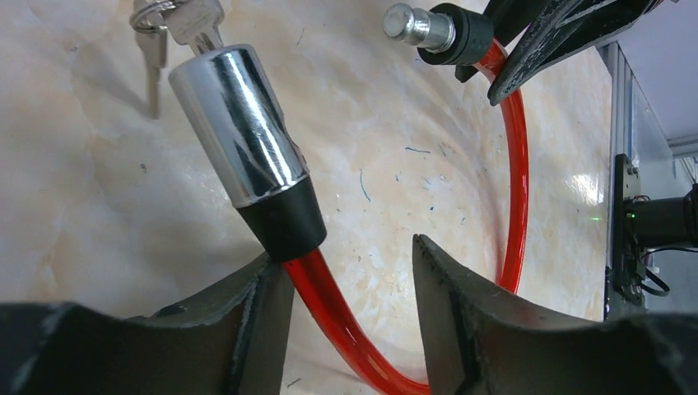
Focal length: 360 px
Q1. How far ahead of your fingertips is the key at x=193, y=20, counting only the way the gripper faces? I need it in meters. Use a full sentence.
A1. For the fingertips to be even with the key at x=193, y=20, the arm must advance 0.007 m.

Q2. How far to the left or right of where the gripper is pointing is the key at x=193, y=20? I need it in meters. Use a full sentence.
A2. The side offset from the fingertips to the key at x=193, y=20 works out to 0.040 m left.

